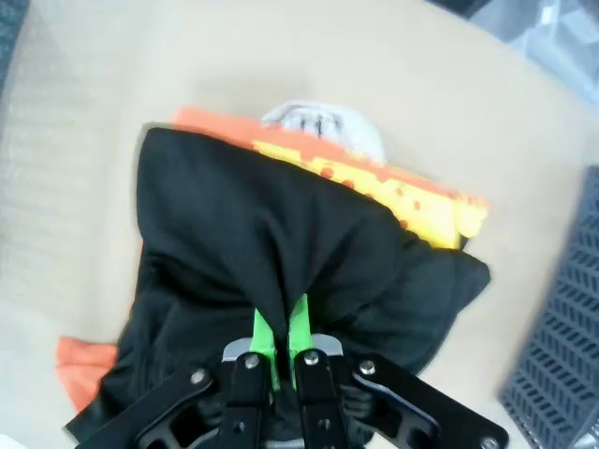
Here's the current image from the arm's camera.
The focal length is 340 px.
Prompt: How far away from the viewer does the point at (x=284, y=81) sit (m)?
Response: roughly 0.22 meters

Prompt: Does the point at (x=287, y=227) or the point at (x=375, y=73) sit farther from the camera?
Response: the point at (x=375, y=73)

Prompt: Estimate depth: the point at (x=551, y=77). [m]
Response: roughly 0.23 meters

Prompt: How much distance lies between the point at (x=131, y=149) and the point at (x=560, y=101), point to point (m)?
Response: roughly 0.37 meters

